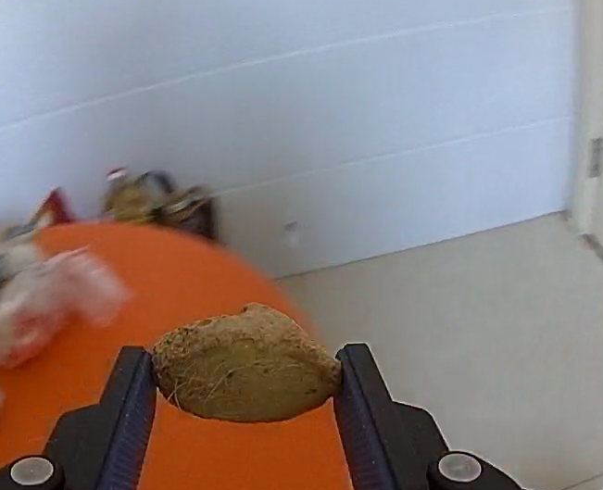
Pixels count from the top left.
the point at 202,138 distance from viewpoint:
51.1 in.
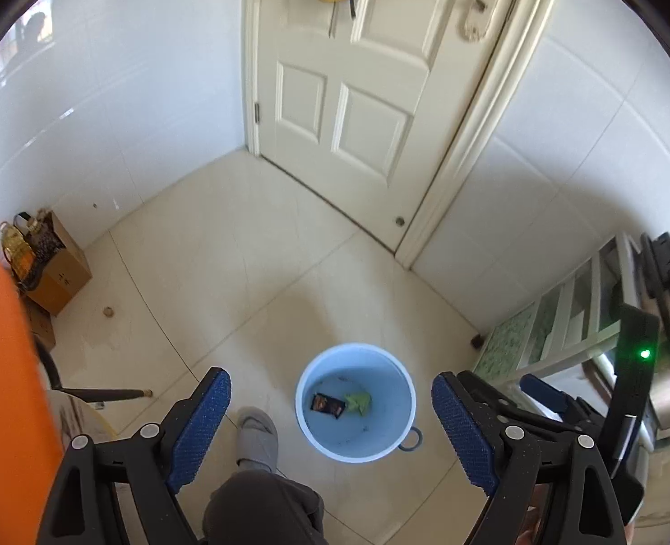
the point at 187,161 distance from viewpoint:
30.1 in.
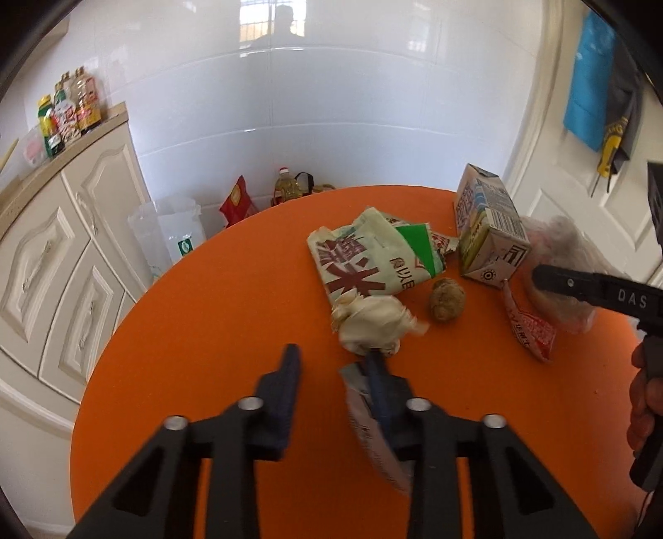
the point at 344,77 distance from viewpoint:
21.1 in.
